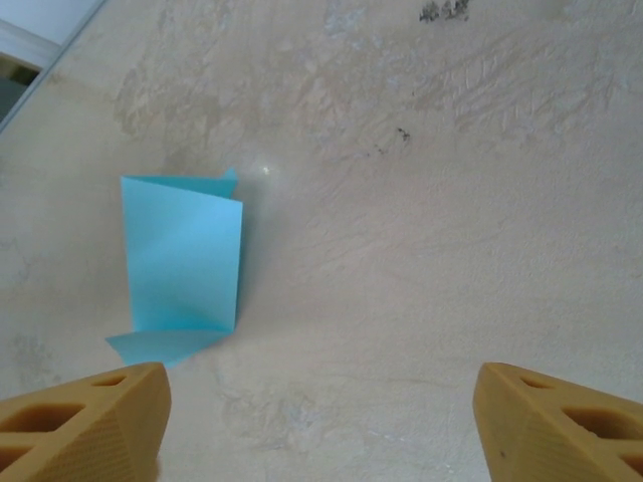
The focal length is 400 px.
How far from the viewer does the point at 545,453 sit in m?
0.067

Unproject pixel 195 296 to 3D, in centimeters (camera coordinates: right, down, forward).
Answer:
(-9.2, 4.3, 29.5)

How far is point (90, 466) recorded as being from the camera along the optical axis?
0.066 m

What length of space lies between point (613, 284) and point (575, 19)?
0.126 metres

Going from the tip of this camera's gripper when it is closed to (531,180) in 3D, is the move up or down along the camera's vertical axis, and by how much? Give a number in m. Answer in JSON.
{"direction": "up", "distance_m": 0.063}

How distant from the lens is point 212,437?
0.995ft

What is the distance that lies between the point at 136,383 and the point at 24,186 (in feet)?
2.050

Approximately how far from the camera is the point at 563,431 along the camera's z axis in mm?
63

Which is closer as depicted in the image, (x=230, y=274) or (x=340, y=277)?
(x=340, y=277)

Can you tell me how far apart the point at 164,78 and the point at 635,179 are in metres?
0.378

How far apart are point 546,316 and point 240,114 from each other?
0.829 ft

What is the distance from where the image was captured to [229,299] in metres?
0.295

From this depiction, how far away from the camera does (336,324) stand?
249 millimetres

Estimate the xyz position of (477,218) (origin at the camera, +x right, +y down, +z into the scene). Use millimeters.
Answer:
(83, -11, 206)

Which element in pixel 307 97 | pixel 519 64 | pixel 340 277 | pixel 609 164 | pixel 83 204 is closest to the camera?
pixel 609 164

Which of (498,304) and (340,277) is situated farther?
(340,277)

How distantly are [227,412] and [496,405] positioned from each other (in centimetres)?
25.5

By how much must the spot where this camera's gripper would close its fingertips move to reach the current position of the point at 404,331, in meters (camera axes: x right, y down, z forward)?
(0.047, 0.019, 0.129)

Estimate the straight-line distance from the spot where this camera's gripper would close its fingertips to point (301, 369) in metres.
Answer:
0.175

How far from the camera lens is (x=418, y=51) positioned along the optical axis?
23.2 cm

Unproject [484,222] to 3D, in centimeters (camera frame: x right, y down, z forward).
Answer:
(8.6, -0.8, 20.4)

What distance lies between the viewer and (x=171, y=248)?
0.932ft

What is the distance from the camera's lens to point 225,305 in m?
0.296

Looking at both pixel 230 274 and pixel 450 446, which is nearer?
pixel 450 446

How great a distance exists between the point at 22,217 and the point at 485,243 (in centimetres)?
61.6

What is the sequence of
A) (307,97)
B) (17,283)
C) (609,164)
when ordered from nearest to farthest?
(609,164), (307,97), (17,283)

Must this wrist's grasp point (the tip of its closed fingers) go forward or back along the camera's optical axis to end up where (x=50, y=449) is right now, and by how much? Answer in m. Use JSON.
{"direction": "back", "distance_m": 0.036}
